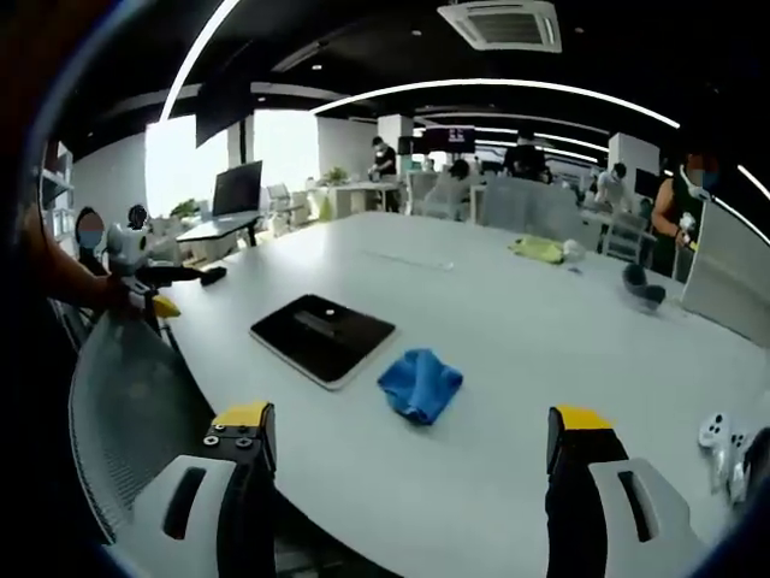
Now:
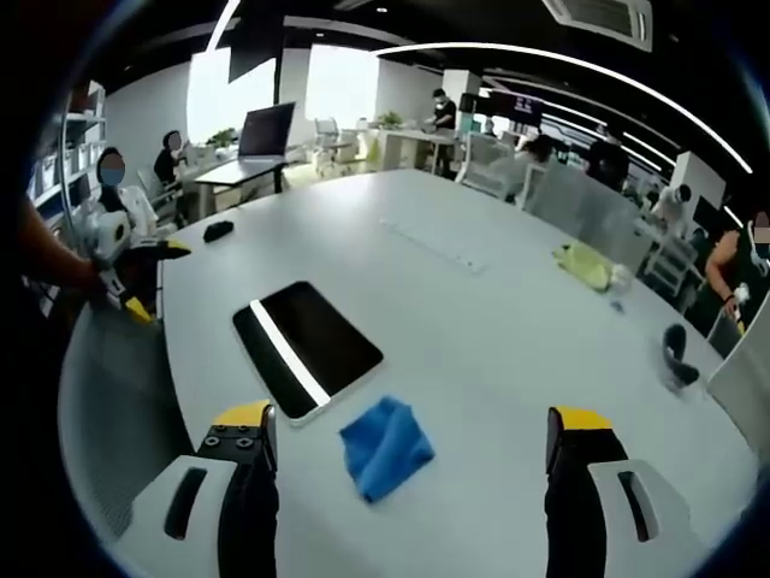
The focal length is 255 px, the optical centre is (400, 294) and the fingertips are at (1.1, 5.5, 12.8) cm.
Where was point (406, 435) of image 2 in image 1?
[434, 368]
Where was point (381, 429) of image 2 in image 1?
[413, 371]
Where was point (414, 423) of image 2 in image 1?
[436, 359]
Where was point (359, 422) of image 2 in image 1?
[392, 369]
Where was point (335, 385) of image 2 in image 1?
[360, 354]
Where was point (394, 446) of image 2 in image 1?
[428, 375]
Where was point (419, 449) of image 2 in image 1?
[448, 372]
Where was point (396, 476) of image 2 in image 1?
[439, 397]
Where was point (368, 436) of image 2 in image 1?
[403, 379]
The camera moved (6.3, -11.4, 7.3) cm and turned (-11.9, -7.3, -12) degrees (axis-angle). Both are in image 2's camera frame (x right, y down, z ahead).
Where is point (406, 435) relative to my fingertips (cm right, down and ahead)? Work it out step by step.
In image 1: (434, 368)
Lens distortion: too large to triangulate
Estimated depth ≈ 24.2 cm
Right of the camera ≈ 0.6 cm
Down from the camera ≈ 15.1 cm
Offset = (right, down, depth) - fingertips = (0.6, 15.1, 24.2) - (1.1, 5.5, 12.8) = (-0.5, 9.6, 11.4) cm
Would the fingertips close on that exact spot? no
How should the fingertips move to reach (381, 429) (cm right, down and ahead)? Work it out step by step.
In image 1: (413, 371)
Lens distortion: too large to triangulate
Estimated depth ≈ 25.3 cm
Right of the camera ≈ -2.1 cm
Down from the camera ≈ 15.0 cm
Offset = (right, down, depth) - fingertips = (-2.1, 15.0, 25.3) - (1.1, 5.5, 12.8) = (-3.2, 9.5, 12.5) cm
Would the fingertips close on that exact spot? no
